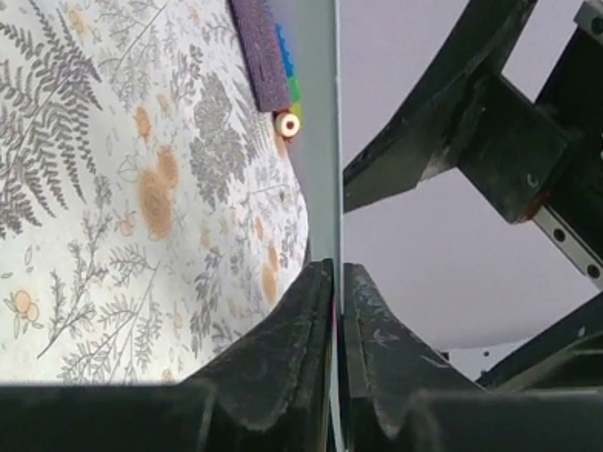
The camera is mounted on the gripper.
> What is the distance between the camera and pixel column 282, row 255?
70.2 centimeters
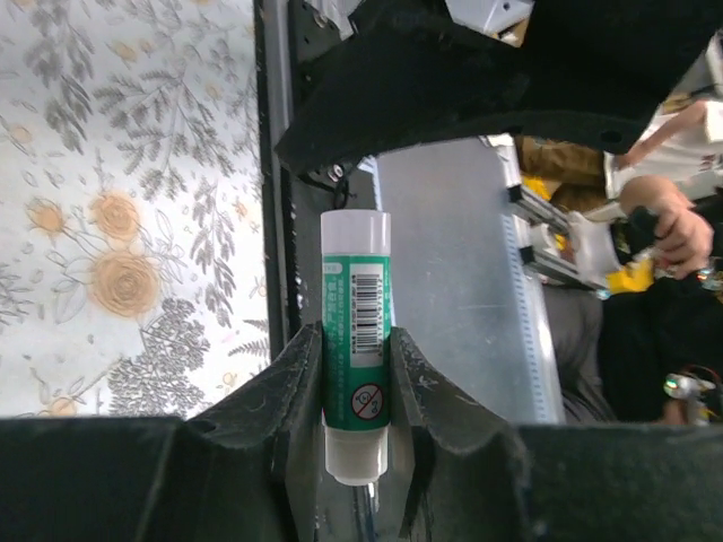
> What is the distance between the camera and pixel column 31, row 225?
25.9 centimeters
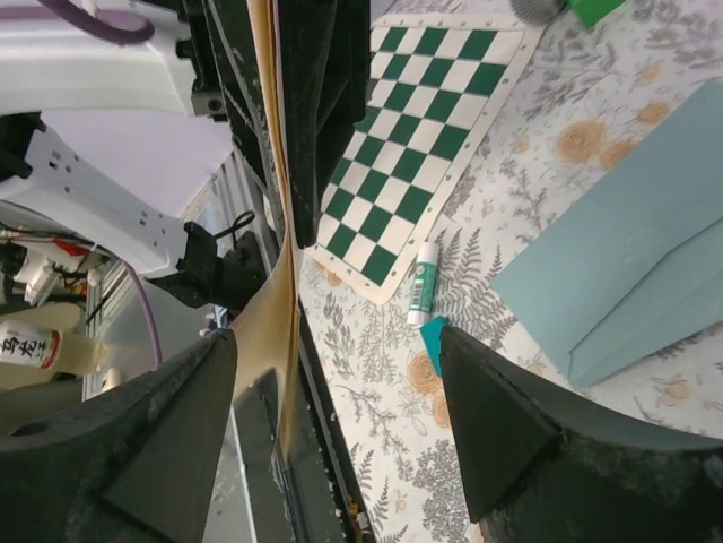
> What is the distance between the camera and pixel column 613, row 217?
38.1 centimeters
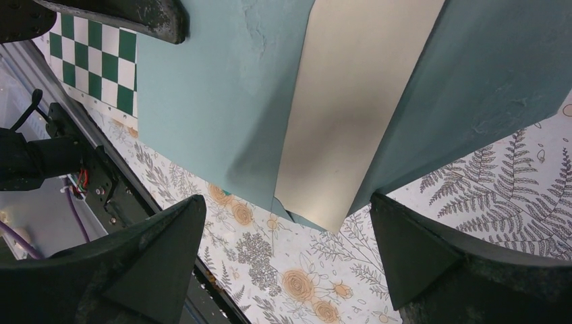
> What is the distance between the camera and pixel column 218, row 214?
37.7 centimeters
